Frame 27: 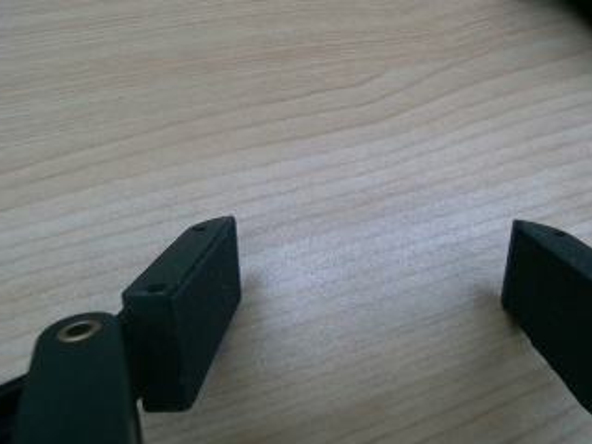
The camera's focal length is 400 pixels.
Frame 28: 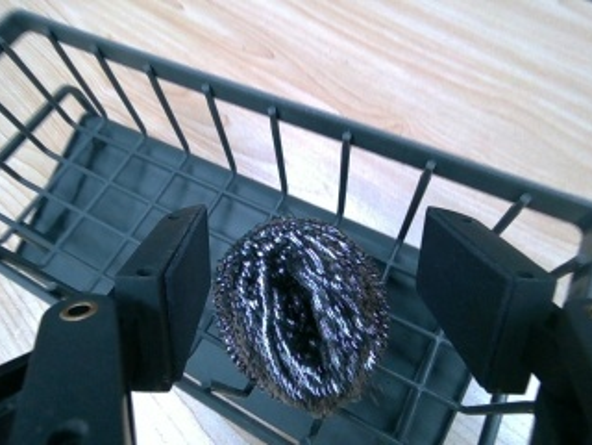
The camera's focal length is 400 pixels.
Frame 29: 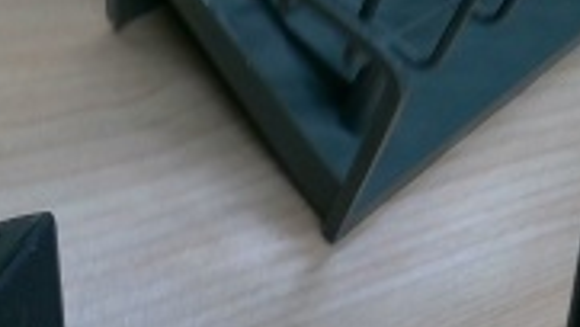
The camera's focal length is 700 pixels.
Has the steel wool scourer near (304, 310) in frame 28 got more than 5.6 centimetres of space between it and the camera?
Yes
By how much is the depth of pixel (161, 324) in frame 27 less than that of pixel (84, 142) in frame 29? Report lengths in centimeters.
12 centimetres
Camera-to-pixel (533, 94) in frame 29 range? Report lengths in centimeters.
23 centimetres
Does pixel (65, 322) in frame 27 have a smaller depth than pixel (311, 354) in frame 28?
Yes
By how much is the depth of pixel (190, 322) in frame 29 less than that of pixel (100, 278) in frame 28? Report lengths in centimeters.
3 centimetres
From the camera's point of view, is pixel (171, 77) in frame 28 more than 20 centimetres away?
No
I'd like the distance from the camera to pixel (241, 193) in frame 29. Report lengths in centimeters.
19 centimetres
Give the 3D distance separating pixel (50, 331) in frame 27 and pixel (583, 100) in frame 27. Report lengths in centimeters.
17 centimetres
